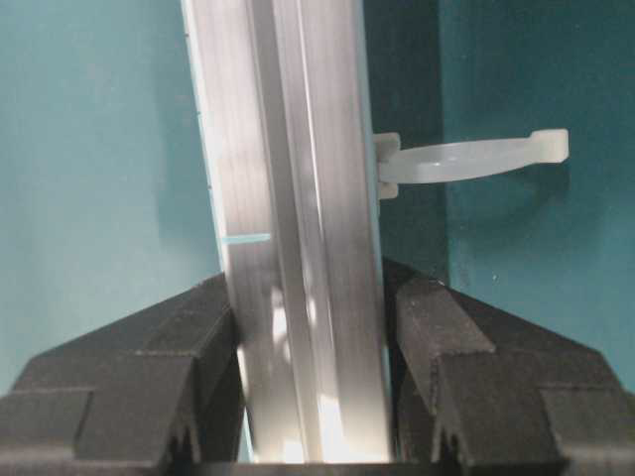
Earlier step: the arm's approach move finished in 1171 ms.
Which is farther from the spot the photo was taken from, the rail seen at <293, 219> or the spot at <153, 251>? the spot at <153, 251>
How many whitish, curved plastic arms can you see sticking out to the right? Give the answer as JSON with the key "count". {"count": 1}
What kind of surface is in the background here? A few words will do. A plain teal surface
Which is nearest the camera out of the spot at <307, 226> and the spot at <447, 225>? the spot at <307, 226>
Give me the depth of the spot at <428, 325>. about 104 mm
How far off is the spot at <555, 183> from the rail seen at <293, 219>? about 80 mm
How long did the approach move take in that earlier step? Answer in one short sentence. The approach move took 1171 ms.
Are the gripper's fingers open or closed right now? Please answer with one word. Closed
